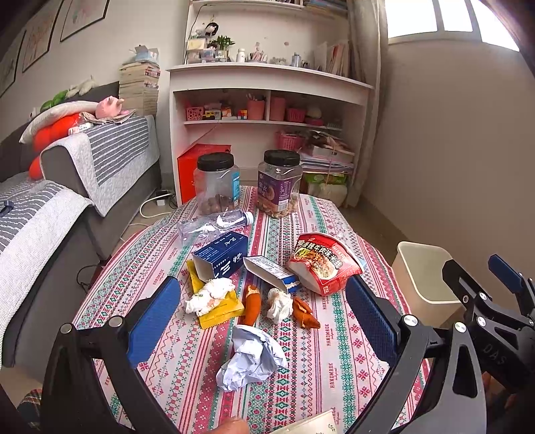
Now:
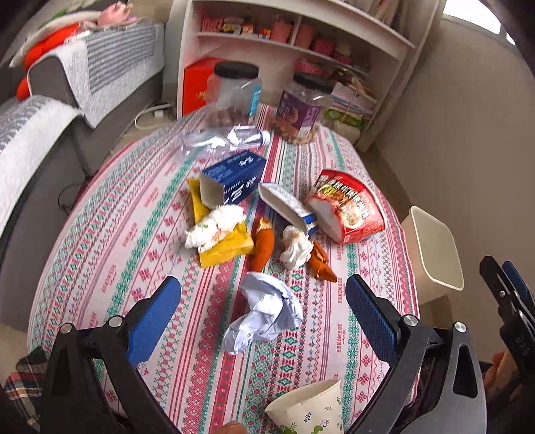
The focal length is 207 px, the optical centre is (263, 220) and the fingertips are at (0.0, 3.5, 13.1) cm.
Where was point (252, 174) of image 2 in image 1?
[237, 251]
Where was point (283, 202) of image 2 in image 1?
[264, 269]
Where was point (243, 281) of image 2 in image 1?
[231, 333]
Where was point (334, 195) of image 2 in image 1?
[308, 255]
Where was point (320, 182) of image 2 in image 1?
[298, 246]
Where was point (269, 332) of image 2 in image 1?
[257, 373]
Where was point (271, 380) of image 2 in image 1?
[267, 416]
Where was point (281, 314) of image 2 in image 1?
[263, 356]
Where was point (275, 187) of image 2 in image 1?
[258, 259]
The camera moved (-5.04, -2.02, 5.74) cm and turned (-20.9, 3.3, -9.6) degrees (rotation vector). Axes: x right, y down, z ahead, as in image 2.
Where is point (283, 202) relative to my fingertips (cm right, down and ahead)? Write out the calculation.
Same point in image 1: (264, 269)
Lens distortion: small
With the camera's turn undone = (264, 269) rotated by (20.9, -3.3, 9.6) degrees = (250, 191)
Shift in x = 250 - 283 = -33 px
Pixels from centre = 250 - 263 = -13 px
Depth = (focal length * move right - pixels from centre * move ahead) / shift = (207 * (-5.04) - (-13) * 5.74) / (-33) = (-1043.28 - (-74.62)) / (-33) = -968.66 / (-33) = 29.4 cm
Right of the camera ≈ 2.9 cm
Down from the camera ≈ -2.7 cm
From the fingertips = (right, down, depth) - fingertips = (2.9, -2.7, 29.4) - (0.0, 3.5, 13.1) = (2.9, -6.2, 16.3) cm
Is that point where the fingertips would close? no
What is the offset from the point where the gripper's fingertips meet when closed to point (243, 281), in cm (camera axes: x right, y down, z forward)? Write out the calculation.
Same point in image 1: (231, 333)
Lens distortion: too large to triangulate
Depth by eye ≈ 20.9 cm
Right of the camera ≈ -2.1 cm
Down from the camera ≈ 6.4 cm
From the fingertips = (right, down, depth) - fingertips = (-2.1, 6.4, 20.9) - (0.0, 3.5, 13.1) = (-2.1, 2.9, 7.8) cm
Is that point where the fingertips would close? no
